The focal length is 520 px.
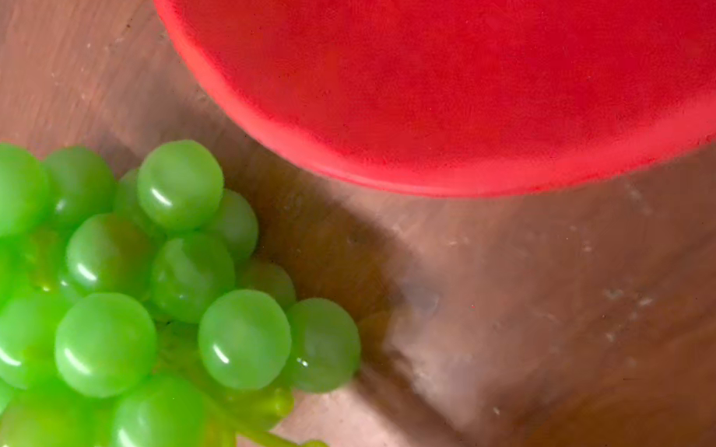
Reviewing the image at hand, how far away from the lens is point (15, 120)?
0.170 m

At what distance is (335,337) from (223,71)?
0.057m

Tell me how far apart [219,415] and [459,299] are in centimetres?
5.4

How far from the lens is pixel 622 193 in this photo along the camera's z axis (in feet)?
0.336

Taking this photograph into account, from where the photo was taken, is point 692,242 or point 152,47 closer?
point 692,242

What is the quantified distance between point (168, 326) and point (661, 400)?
0.092 m

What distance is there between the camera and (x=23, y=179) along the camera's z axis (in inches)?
3.73

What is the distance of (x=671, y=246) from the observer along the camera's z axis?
10.1cm

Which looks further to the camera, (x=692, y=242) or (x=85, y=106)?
(x=85, y=106)

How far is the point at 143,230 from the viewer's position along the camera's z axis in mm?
105

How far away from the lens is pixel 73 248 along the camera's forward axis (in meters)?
0.097

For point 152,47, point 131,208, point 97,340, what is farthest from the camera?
point 152,47

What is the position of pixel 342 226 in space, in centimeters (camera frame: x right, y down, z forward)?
(-0.5, 0.1, 12.3)

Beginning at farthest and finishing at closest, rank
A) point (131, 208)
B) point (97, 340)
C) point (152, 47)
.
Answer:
point (152, 47) > point (131, 208) > point (97, 340)

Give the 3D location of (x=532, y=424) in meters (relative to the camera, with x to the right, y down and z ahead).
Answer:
(0.033, 0.037, 0.111)

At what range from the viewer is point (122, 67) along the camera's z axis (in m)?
0.148

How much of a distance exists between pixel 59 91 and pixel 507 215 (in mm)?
142

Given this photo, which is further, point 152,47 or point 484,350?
point 152,47

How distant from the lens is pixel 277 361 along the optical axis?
9.4 centimetres

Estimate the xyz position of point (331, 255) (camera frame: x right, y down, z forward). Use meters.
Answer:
(-0.008, 0.007, 0.125)

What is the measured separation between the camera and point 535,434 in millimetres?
111

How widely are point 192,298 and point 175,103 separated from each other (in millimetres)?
64

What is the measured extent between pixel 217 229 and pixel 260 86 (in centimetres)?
4.7
